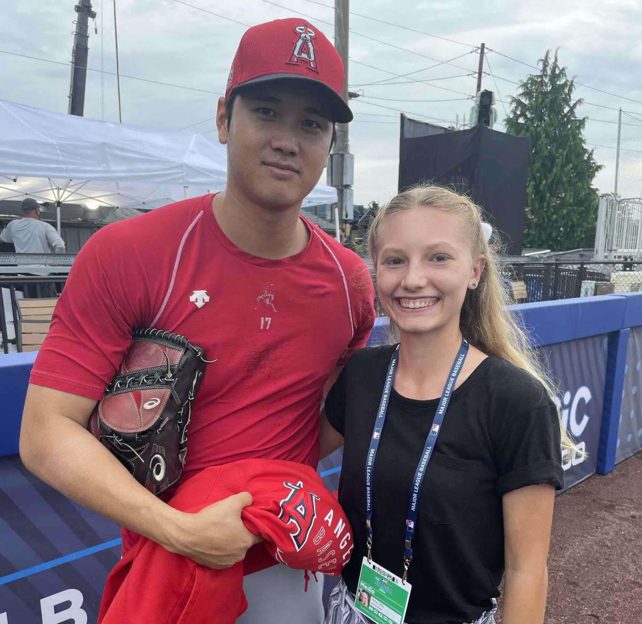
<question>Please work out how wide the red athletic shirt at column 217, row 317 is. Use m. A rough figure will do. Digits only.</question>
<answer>0.5</answer>
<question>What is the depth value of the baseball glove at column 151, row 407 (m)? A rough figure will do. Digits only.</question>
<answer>1.2</answer>
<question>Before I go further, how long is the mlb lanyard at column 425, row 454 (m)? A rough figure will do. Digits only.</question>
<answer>0.4</answer>
